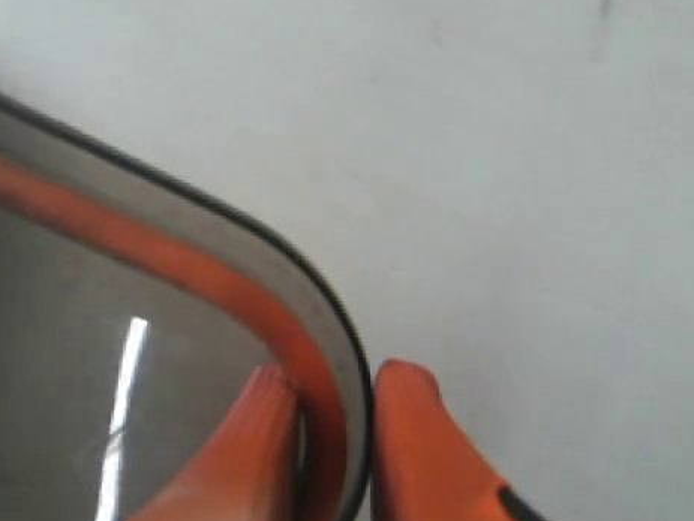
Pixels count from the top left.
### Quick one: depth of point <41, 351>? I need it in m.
Around 0.213 m.

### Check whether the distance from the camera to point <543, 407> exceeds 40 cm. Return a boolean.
False

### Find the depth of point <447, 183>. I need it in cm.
Around 26.0 cm.

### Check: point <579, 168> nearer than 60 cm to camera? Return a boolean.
True

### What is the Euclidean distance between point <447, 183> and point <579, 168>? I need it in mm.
Around 45 mm.

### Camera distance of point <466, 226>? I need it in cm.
Around 25.9 cm.

